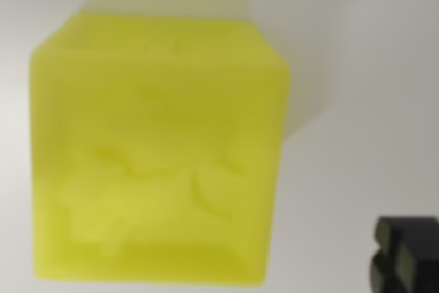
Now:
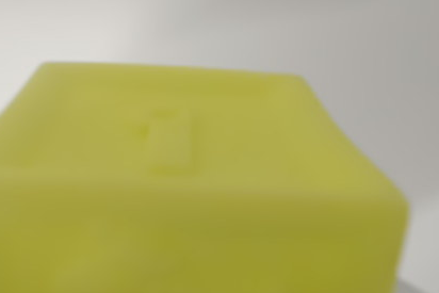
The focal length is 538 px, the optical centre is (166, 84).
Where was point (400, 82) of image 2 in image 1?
out of view
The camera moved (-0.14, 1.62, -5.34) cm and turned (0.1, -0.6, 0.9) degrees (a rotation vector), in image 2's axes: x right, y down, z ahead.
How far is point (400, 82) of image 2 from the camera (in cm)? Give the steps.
Match in image 1: out of view, so can't triangulate
Estimated depth ≈ 22.1 cm
